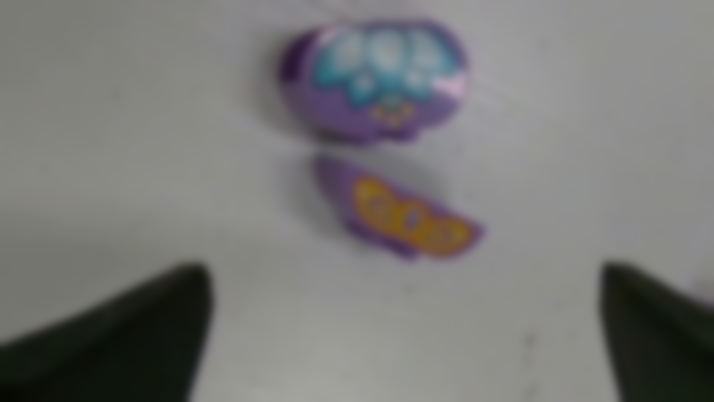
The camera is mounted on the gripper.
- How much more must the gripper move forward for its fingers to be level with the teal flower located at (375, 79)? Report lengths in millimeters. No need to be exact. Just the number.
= 94
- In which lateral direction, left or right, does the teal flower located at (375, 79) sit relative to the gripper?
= left
